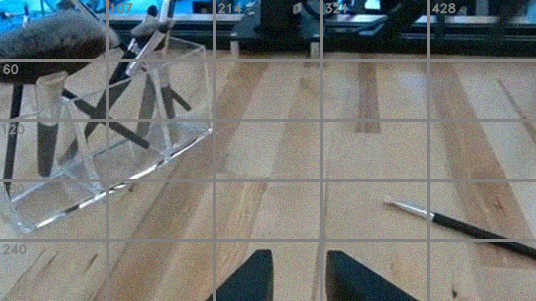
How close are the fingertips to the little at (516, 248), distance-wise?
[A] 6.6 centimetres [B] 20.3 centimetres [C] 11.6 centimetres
B
